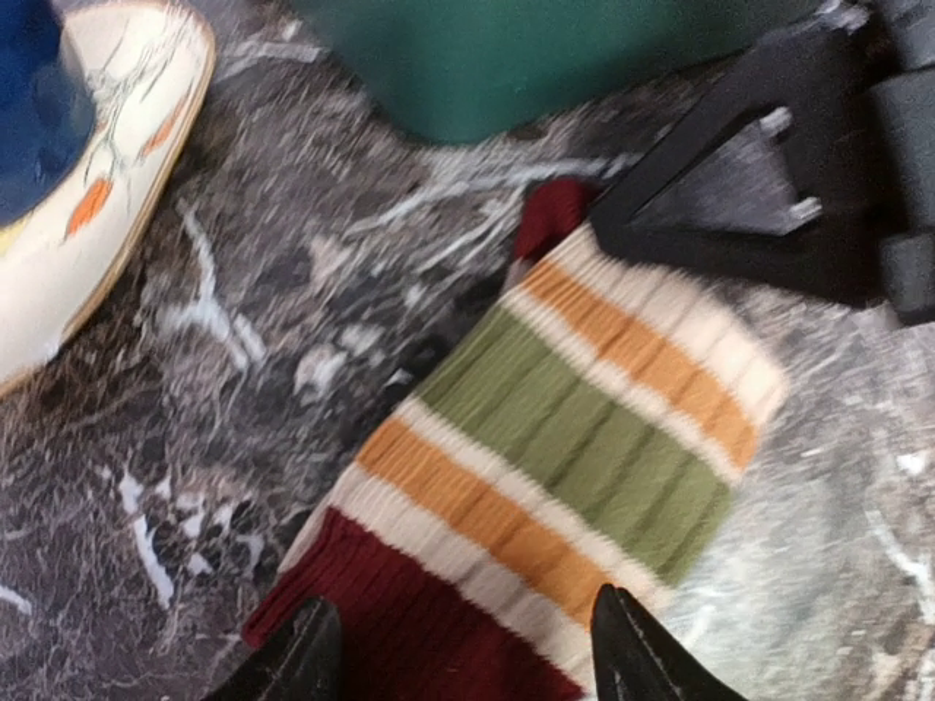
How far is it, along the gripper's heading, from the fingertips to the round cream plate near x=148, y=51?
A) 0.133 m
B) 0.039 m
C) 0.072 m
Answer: A) 0.133 m
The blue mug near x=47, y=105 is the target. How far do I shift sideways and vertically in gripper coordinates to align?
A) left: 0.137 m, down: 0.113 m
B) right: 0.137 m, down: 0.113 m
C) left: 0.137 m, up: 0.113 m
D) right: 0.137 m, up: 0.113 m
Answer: C) left: 0.137 m, up: 0.113 m
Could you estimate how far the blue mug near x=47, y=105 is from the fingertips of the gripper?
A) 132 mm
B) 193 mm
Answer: B) 193 mm
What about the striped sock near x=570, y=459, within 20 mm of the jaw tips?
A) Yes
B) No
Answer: B) No
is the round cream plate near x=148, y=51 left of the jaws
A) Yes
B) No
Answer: A) Yes
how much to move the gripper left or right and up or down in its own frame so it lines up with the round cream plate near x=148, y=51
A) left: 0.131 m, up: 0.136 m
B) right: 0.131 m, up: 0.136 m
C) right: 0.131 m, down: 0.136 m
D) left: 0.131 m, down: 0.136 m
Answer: A) left: 0.131 m, up: 0.136 m
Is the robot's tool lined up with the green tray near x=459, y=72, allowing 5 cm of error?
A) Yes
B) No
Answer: B) No
